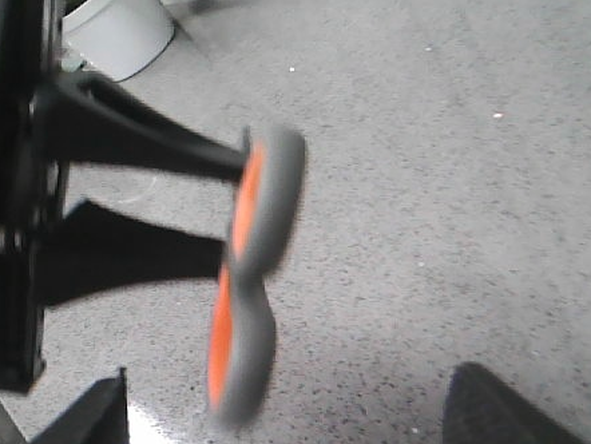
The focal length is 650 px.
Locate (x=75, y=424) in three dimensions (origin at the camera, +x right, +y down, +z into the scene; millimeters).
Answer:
(-32, 29, 94)

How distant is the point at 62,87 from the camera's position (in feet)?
0.65

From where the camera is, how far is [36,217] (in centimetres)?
21.5

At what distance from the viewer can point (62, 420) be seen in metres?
0.09

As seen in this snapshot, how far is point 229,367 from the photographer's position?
15.3 cm

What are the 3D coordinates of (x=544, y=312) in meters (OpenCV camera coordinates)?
(0.139, 0.050, 0.366)

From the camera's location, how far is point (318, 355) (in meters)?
0.43

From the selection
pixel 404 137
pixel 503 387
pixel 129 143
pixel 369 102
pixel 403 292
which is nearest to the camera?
pixel 503 387

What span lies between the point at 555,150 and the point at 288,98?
33.2cm

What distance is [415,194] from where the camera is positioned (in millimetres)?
491

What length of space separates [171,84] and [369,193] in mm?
509

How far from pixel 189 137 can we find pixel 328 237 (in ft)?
0.99

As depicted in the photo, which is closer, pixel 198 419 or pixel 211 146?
pixel 211 146

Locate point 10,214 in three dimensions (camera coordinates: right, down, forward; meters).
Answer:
(-0.093, -0.002, 0.213)

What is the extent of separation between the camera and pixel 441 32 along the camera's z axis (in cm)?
62.7

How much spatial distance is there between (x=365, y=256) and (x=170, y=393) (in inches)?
7.06

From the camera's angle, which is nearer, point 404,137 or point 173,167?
point 173,167

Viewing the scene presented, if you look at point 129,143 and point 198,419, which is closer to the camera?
point 129,143

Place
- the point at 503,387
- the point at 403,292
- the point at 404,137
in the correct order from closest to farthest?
the point at 503,387, the point at 403,292, the point at 404,137

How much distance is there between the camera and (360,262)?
1.551ft

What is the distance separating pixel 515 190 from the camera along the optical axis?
440 millimetres

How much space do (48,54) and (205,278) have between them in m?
0.09

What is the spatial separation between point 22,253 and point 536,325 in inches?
10.68
